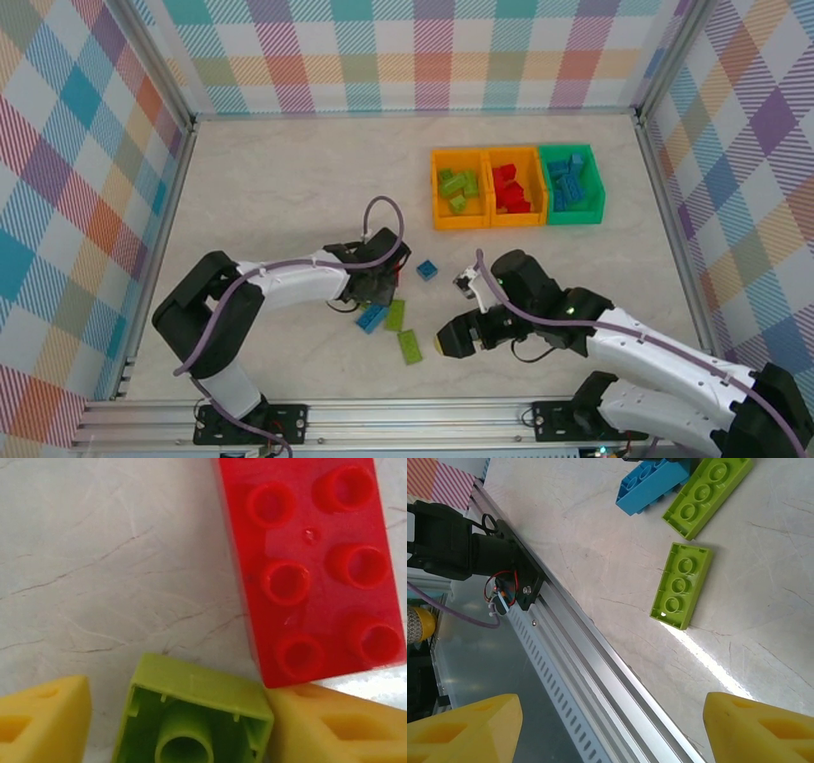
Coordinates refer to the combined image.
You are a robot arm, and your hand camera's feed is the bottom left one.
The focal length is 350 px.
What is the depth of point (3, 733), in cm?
7.1
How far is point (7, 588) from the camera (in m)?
0.098
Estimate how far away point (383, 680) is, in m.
0.093
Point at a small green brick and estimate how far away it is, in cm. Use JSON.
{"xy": [191, 725], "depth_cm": 7.8}
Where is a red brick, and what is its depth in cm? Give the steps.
Location: (307, 525)
Endpoints: (234, 546), (383, 516)
Size in the image = √((383 − 234)² + (546 − 516)²) = 152 px
Physical size ≈ 3.2 cm
Depth = focal length × physical size / size in the image = 350 × 3.2 / 152 = 7.4 cm
